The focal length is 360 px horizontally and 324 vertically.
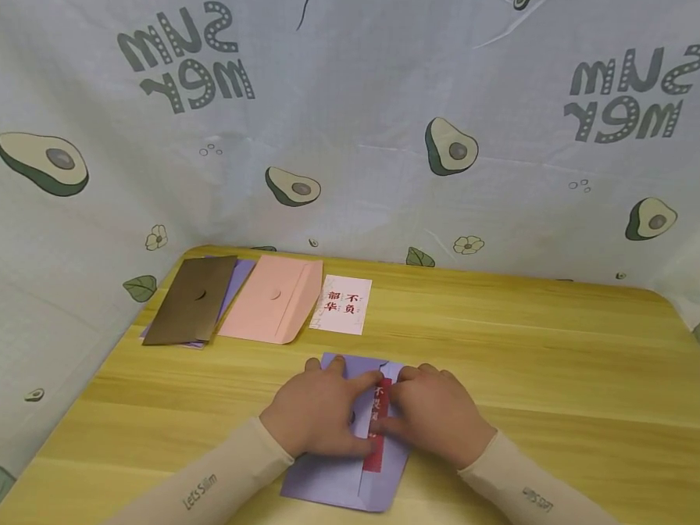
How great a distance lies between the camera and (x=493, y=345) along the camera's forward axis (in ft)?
2.018

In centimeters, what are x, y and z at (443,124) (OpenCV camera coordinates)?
(13.9, -22.7, 53.2)

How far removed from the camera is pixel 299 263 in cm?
74.3

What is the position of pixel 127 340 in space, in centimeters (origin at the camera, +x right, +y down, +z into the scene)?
(-35.9, 13.9, 61.2)

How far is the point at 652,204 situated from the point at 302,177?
578mm

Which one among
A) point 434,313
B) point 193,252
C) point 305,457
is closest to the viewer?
point 305,457

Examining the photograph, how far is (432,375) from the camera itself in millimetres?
470

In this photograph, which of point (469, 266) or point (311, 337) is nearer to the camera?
point (311, 337)

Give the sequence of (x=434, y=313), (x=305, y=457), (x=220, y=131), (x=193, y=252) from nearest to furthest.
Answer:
(x=305, y=457) < (x=220, y=131) < (x=434, y=313) < (x=193, y=252)

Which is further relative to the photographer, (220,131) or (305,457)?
(220,131)

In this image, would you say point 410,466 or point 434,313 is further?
point 434,313

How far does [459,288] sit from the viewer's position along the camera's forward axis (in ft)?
2.325

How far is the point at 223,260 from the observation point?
29.36 inches

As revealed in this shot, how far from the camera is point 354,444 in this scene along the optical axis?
0.448m

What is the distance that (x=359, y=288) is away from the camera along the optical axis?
709 millimetres

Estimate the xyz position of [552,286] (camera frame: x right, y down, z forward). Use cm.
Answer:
(40.8, 5.3, 71.0)

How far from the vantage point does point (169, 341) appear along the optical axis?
612mm

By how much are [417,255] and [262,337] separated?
0.344 metres

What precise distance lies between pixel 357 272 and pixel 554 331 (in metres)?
0.386

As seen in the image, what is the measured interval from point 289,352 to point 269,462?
229 millimetres

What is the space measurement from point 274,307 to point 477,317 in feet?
1.210

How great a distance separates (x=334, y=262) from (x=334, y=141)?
0.284 metres

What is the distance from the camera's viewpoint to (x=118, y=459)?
19.25 inches
